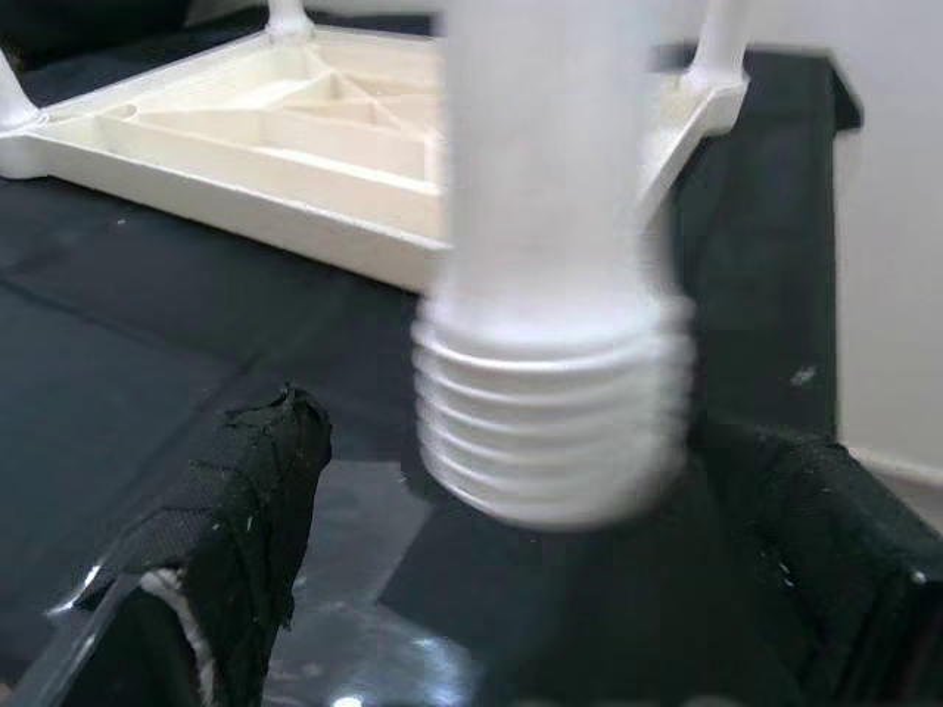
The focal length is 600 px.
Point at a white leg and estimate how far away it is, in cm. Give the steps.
Position in the image: (289, 25)
Edge pixels: (268, 20), (310, 20)
Apparent size = 310 - 268 = 42 px
Actual size ≈ 4.4 cm
Distance from the camera = focal length × actual size / apparent size = 600 × 4.4 / 42 = 62.9 cm
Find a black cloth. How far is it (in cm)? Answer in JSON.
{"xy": [149, 317], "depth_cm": 35.1}
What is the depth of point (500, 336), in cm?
10.3
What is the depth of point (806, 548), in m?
0.073
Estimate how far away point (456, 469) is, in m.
0.116
